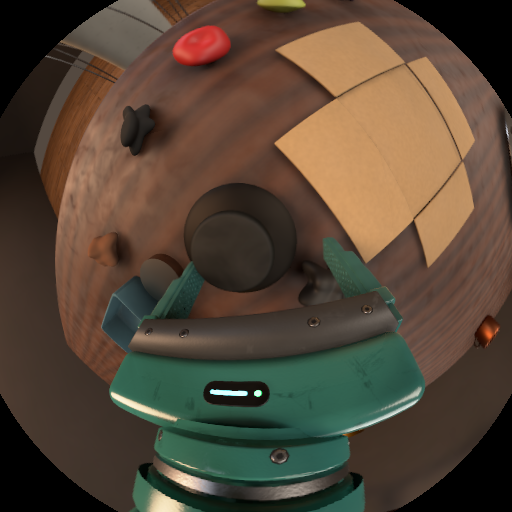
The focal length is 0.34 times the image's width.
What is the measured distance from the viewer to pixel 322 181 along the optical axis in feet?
0.440

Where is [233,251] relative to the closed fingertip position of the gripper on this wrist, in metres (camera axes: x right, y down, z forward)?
(-0.021, -0.006, -0.023)

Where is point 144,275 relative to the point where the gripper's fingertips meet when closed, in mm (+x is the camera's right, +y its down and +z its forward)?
(-137, 20, 26)

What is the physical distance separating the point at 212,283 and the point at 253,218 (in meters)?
0.064

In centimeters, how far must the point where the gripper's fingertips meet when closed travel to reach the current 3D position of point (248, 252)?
2.6

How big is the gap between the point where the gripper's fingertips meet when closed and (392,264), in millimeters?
158

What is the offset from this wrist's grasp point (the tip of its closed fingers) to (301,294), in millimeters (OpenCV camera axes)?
(38, 33, 3)

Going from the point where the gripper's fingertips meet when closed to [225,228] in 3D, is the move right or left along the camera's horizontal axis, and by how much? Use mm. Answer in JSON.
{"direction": "left", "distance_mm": 26}

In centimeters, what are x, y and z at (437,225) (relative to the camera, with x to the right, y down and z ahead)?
(22.4, -3.8, 13.0)

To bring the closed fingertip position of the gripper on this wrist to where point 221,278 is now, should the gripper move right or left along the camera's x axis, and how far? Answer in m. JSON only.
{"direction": "left", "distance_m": 0.032}

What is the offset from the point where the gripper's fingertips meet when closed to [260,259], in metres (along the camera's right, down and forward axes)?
(-0.001, 0.000, -0.022)

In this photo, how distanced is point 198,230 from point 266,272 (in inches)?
2.40

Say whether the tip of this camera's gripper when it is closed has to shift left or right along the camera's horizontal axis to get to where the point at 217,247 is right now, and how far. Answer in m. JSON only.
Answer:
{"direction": "left", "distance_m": 0.033}

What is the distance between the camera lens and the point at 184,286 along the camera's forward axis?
12.2 cm

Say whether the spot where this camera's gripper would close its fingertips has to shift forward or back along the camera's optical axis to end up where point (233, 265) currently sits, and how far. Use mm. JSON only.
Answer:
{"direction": "back", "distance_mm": 18}

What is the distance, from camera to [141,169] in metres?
0.146

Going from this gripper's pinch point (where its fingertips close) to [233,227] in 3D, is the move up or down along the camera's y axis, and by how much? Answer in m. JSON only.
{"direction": "up", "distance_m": 0.023}

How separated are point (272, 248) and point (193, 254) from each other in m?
0.062

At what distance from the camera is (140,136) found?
0.121m

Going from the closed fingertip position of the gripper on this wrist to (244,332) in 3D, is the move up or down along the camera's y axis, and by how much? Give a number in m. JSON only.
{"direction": "down", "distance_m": 0.025}
